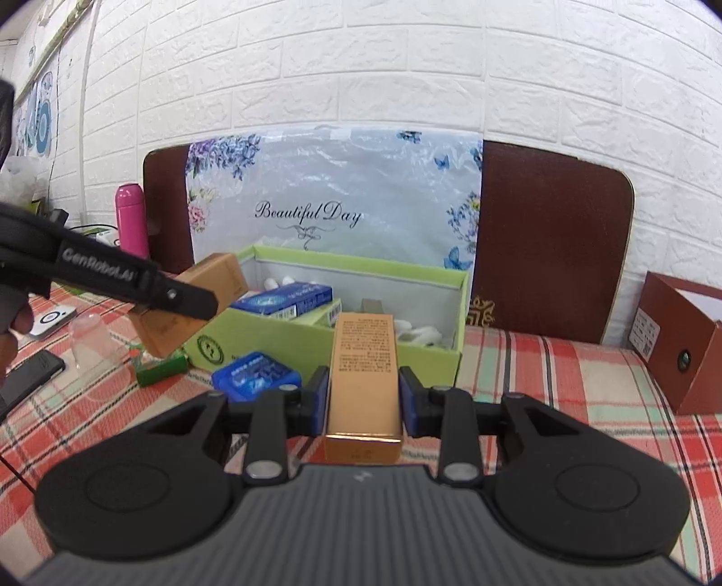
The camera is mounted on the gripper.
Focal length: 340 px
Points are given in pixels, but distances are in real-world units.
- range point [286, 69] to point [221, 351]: 418 mm.
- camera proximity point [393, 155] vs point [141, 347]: Point [141, 347].
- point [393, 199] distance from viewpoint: 422 mm.
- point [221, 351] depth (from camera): 302 mm.
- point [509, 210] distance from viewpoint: 379 mm.
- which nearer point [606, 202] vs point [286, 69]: Point [606, 202].
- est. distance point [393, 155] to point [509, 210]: 162 mm.
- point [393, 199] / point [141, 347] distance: 363 mm.
